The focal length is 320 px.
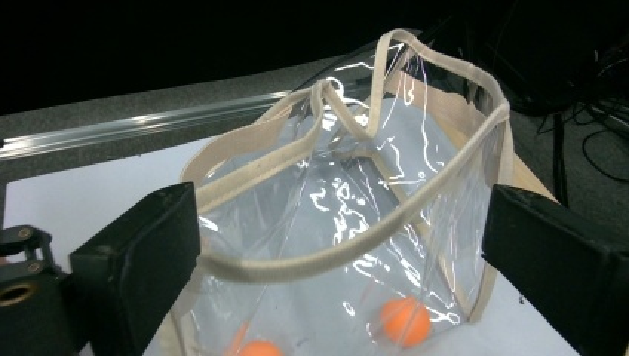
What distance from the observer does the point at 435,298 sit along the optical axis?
307 mm

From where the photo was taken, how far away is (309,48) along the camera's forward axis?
1330 mm

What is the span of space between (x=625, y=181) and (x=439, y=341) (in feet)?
4.818

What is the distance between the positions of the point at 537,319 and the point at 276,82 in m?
1.228

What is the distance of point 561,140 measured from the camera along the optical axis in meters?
1.341

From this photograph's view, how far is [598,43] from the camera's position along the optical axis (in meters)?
1.140

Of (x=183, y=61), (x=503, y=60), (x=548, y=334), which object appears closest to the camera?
(x=548, y=334)

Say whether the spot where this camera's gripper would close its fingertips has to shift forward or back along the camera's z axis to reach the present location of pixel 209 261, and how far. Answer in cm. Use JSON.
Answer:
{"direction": "back", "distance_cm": 2.2}

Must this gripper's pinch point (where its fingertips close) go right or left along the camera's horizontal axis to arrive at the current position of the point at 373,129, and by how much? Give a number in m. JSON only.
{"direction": "right", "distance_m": 0.043}

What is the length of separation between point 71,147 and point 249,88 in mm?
673

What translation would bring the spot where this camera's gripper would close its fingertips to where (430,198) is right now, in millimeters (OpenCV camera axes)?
(40, 2, 23)

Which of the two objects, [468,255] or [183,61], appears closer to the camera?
[468,255]

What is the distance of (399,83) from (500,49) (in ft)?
4.575

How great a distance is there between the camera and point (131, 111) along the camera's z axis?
121.0 cm

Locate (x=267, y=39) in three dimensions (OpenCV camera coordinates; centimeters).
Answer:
(-17.4, -52.1, 121.2)

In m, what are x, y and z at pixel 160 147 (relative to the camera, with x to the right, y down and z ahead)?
(-0.552, -0.108, 1.160)

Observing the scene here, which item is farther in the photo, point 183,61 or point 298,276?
point 183,61

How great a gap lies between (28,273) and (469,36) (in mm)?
1487

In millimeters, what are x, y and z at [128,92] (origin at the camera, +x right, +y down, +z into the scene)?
(-662, -303, 1143)

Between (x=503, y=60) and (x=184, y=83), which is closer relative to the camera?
(x=184, y=83)

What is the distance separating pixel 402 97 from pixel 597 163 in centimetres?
142.2

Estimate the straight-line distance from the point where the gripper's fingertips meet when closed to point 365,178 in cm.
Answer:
27.0

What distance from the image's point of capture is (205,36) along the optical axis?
1.097 metres

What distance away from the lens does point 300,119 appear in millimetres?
267

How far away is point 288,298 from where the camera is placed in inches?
11.72

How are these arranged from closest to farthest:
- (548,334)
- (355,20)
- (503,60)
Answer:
(548,334), (355,20), (503,60)

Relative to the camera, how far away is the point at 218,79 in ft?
4.107
